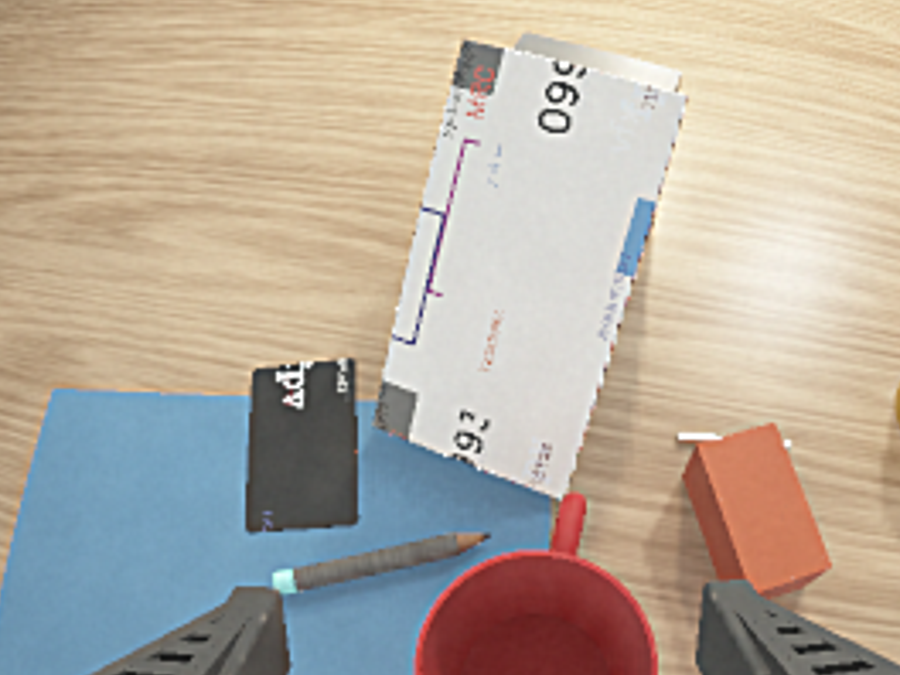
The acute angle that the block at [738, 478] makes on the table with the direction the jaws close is 77 deg.
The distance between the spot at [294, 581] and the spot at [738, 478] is 19.1 centimeters.
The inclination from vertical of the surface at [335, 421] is 90 deg.
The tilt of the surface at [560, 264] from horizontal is 46 deg.
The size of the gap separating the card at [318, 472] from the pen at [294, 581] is 1.6 centimeters.
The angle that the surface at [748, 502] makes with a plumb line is 90 deg.
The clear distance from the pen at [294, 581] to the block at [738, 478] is 9.1 centimeters.
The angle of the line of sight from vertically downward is 31 deg.
